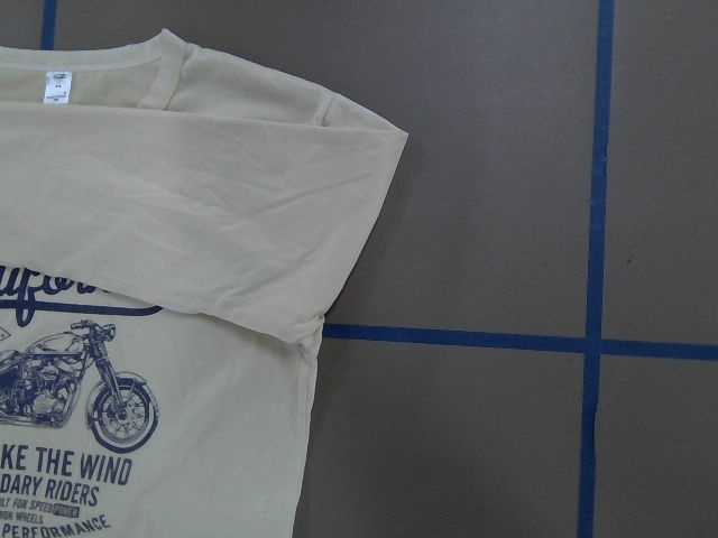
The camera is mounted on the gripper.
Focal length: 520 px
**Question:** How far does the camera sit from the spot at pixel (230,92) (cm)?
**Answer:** 36.8 centimeters or so.

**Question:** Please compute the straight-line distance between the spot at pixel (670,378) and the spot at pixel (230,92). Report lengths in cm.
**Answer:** About 35.4 centimeters apart.

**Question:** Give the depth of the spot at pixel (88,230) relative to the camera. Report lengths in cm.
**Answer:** Estimated at 36.6 centimeters.

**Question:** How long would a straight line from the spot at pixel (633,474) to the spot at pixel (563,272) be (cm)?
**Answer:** Roughly 13.7 centimeters in a straight line.

